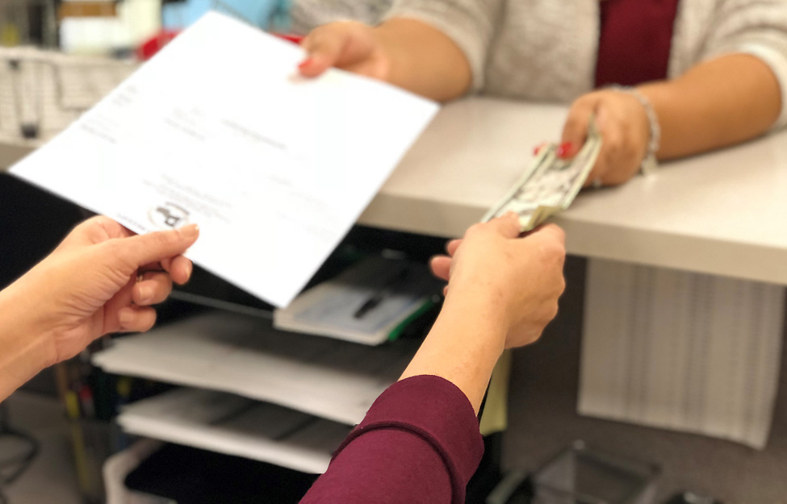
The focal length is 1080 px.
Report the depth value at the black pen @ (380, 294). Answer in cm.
101.1 cm.
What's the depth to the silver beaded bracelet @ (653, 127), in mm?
903 mm.
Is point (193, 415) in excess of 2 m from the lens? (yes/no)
No.
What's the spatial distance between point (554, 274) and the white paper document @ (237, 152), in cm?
26.9 cm.
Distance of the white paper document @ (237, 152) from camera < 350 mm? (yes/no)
No.
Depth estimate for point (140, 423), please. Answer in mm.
983 mm.
